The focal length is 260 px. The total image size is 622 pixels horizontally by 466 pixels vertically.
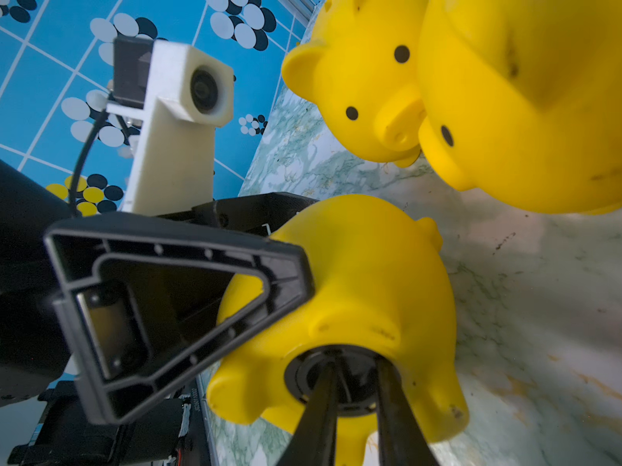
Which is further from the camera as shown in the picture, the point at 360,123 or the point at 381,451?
the point at 360,123

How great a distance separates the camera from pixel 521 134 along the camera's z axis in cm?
6.3

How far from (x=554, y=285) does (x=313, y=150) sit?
29.2 cm

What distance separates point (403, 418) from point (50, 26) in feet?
2.402

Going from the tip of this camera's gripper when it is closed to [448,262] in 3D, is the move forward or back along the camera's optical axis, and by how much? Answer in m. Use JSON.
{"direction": "forward", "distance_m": 0.050}

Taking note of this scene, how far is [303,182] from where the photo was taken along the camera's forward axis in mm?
336

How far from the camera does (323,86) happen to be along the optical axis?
0.148 m

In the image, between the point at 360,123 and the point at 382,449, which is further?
the point at 360,123

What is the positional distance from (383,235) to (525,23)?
0.221ft

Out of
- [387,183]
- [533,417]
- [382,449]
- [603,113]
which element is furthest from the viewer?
[387,183]

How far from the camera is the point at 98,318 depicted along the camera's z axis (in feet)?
0.316

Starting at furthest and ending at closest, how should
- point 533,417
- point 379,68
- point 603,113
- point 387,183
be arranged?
point 387,183
point 379,68
point 533,417
point 603,113

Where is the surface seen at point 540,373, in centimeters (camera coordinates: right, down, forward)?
(9.6, 5.6, 9.7)

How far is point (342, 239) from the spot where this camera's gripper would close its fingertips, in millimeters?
47

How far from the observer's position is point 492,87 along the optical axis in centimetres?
6.2

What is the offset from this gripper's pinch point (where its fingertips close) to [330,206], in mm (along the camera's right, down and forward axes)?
(-6, -60, 18)

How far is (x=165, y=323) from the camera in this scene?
109 millimetres

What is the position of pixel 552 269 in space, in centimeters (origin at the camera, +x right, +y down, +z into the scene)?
(10.9, 1.6, 10.3)

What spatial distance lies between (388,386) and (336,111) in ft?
0.435

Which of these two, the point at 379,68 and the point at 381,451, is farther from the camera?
the point at 379,68

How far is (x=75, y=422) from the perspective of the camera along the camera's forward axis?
0.316 m

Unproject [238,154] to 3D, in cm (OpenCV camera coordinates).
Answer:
(-16.1, -17.1, 63.3)

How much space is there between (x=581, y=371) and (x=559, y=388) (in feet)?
0.033

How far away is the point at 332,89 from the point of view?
144mm

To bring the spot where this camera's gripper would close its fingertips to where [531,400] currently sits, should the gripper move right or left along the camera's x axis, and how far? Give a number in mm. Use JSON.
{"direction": "right", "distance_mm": 77}

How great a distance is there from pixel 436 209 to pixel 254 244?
0.423 feet

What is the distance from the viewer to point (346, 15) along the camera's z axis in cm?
12.9
